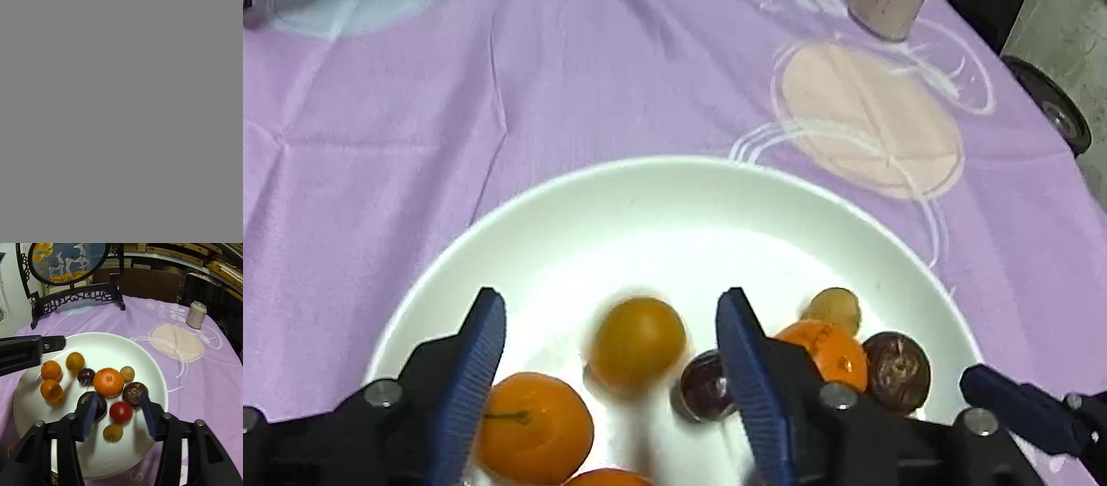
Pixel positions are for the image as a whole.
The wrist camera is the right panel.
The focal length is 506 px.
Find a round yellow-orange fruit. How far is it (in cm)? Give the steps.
Pixel: (638, 342)
Endpoints: (599, 321), (671, 370)
Size in the image = sqrt((671 - 599)^2 + (370 - 321)^2) = 87 px
Actual size ≈ 3.0 cm
Depth = focal length * actual size / size in the image = 506 * 3.0 / 87 = 17.4 cm
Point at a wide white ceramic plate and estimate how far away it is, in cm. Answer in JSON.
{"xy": [675, 182], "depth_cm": 22.5}
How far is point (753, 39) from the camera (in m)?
0.369
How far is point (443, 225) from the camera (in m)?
0.228
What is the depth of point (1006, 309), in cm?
22.8
